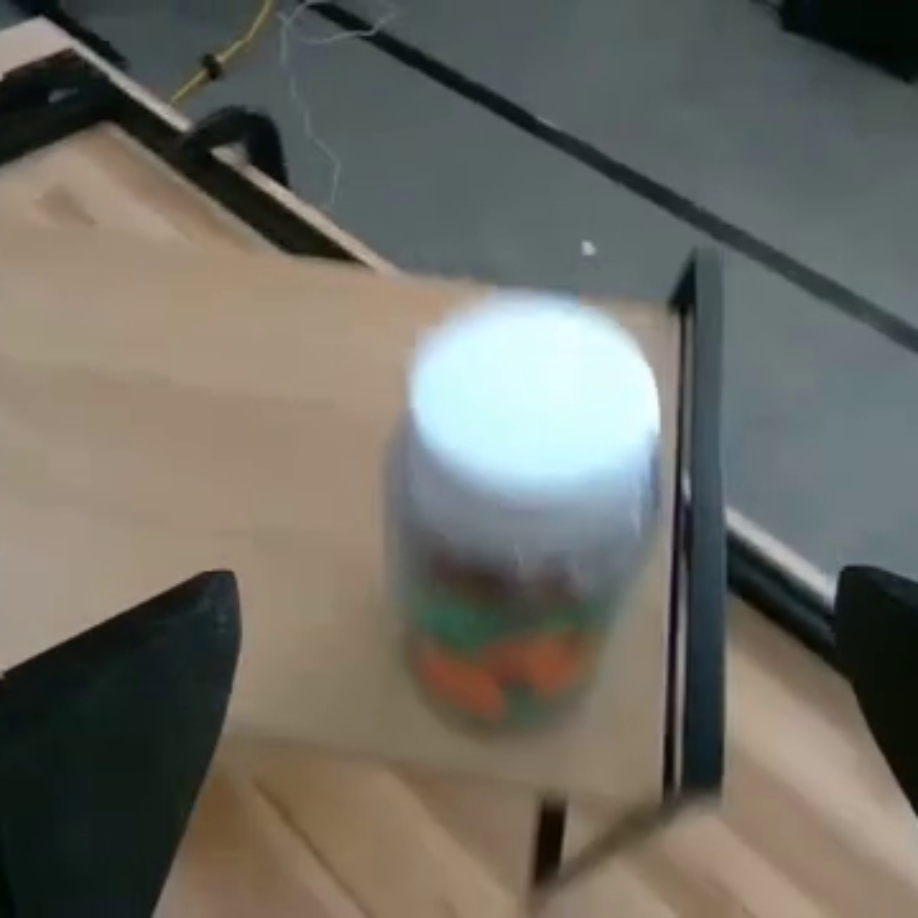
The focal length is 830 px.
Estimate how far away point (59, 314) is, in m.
0.324
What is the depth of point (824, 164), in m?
2.035
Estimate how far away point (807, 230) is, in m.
1.891
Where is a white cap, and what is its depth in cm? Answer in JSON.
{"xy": [534, 378], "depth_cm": 17.0}
